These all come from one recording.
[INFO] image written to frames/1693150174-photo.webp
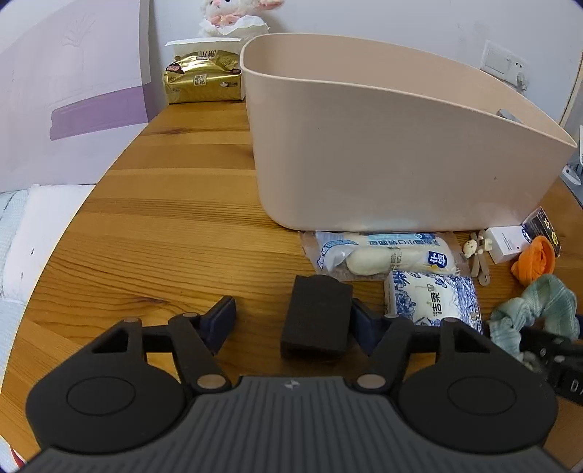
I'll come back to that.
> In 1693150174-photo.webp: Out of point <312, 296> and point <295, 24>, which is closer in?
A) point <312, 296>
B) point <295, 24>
A
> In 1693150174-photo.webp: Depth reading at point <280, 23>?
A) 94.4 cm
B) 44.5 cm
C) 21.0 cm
B
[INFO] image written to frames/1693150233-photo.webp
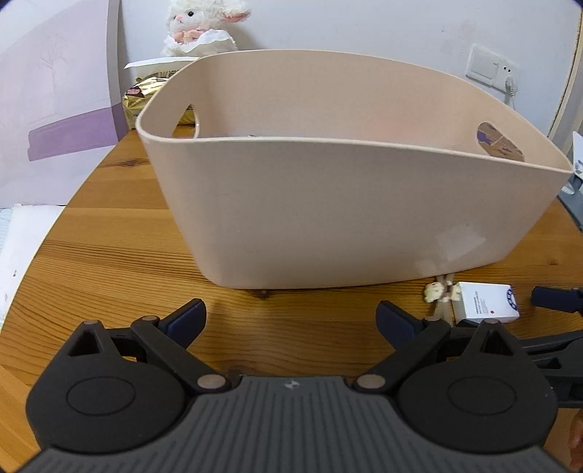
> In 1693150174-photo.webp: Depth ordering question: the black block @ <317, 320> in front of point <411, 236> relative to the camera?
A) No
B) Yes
B
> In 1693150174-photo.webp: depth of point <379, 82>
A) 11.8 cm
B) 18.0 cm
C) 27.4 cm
C
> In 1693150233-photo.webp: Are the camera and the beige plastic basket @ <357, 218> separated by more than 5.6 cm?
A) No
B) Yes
B
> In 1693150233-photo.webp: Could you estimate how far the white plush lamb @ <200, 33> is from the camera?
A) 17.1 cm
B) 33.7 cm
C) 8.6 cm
B
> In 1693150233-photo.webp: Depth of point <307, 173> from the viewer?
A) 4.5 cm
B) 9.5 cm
B
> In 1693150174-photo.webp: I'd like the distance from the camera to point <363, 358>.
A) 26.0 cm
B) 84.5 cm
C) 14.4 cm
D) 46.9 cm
C
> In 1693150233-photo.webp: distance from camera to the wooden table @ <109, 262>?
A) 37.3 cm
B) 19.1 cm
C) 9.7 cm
B
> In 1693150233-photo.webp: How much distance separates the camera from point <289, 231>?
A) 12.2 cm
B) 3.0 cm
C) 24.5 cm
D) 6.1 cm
A
